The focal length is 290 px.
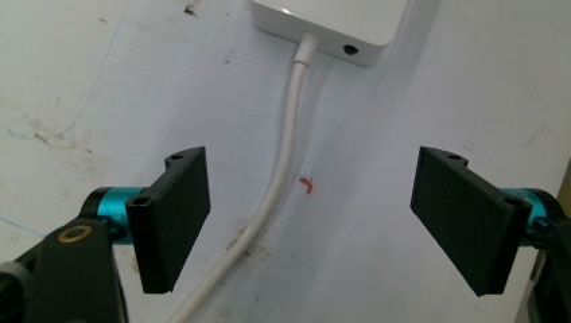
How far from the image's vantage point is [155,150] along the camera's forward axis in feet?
0.604

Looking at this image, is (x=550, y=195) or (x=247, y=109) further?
(x=247, y=109)

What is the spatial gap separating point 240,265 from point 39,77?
0.590ft

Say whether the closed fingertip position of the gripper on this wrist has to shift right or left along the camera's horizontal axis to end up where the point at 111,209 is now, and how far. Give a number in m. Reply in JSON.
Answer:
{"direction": "left", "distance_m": 0.057}

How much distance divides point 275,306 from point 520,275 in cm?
14.8

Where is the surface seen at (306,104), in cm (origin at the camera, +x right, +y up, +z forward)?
(1.4, 3.6, 18.3)

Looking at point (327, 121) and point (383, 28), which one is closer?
point (383, 28)

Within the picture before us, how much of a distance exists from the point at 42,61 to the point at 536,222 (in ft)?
0.872

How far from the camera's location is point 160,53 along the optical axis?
189 mm

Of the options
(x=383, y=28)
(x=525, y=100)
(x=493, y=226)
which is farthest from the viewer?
(x=525, y=100)

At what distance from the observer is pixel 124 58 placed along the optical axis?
7.46 inches

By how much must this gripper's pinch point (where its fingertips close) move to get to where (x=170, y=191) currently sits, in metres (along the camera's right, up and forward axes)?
(-0.041, -0.002, -0.035)

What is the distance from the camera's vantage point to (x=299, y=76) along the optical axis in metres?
0.170

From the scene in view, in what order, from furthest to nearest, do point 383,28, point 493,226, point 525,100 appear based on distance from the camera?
point 525,100 > point 383,28 > point 493,226

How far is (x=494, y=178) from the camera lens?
0.581 ft

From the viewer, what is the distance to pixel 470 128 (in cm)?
18.0

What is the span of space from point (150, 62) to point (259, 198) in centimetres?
11.3

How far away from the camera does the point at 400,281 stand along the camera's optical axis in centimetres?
17.4

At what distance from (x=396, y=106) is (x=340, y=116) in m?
0.036

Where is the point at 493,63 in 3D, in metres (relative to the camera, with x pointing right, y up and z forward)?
(0.132, 0.061, 0.183)

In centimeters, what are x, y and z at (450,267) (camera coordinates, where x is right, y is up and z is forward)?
(10.0, -6.4, 17.4)

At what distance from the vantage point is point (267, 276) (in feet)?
0.577

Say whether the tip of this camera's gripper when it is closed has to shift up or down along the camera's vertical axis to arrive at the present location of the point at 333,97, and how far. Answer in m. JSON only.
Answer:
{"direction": "up", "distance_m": 0.046}

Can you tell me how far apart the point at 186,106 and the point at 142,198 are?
12.4 centimetres

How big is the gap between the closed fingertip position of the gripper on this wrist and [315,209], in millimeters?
70

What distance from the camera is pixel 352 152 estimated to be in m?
0.180

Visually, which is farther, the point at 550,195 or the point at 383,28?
the point at 383,28
